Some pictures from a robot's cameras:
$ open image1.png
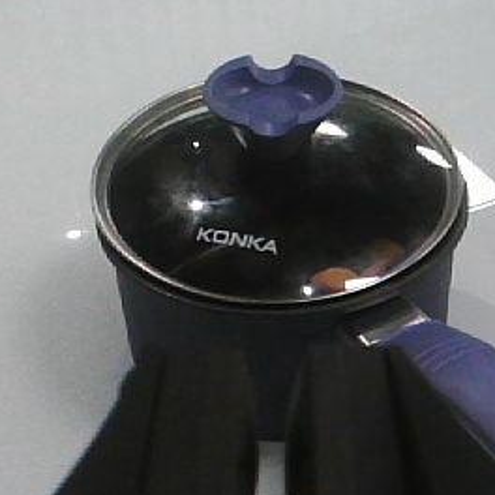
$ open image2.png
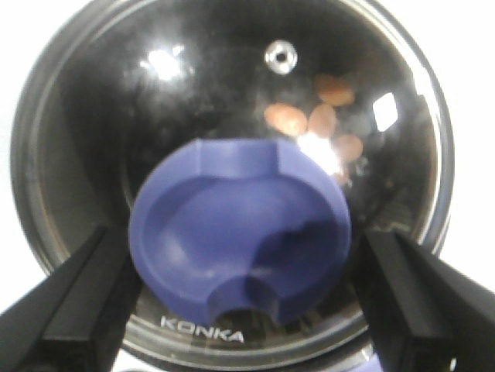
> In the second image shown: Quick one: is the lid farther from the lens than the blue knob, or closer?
farther
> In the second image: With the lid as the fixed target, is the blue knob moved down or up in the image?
up
